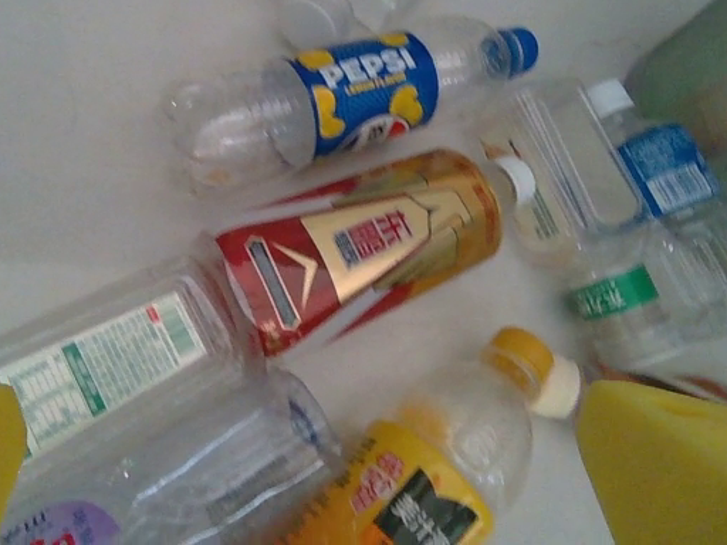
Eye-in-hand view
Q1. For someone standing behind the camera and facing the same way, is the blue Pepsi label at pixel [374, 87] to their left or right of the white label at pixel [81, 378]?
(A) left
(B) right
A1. (B)

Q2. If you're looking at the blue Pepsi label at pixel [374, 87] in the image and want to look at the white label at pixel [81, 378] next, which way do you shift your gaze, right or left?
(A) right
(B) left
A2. (B)

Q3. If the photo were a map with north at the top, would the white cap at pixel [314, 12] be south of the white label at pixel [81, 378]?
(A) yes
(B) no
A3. (B)

